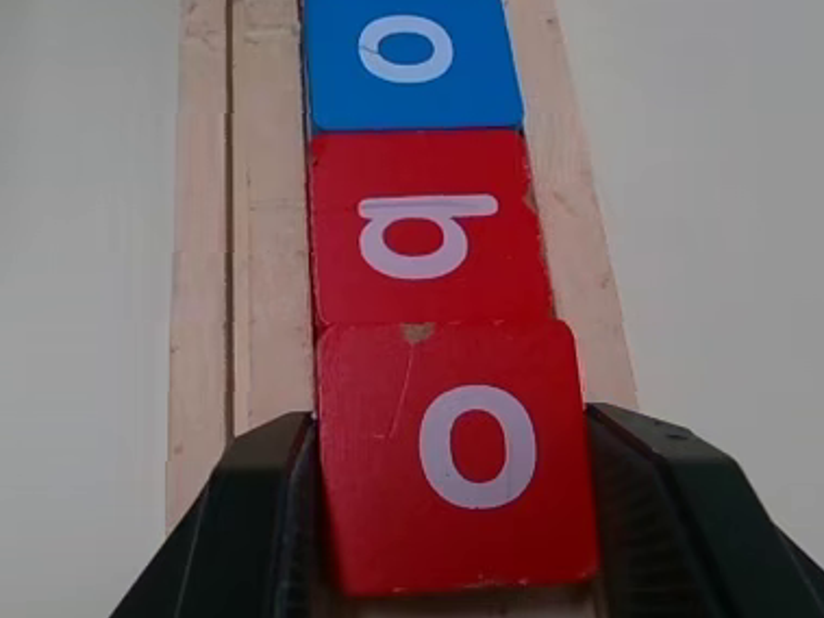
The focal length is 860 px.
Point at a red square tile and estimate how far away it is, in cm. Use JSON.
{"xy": [453, 423], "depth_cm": 9.2}
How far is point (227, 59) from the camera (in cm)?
13.3
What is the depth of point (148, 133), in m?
0.133
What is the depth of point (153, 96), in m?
0.136
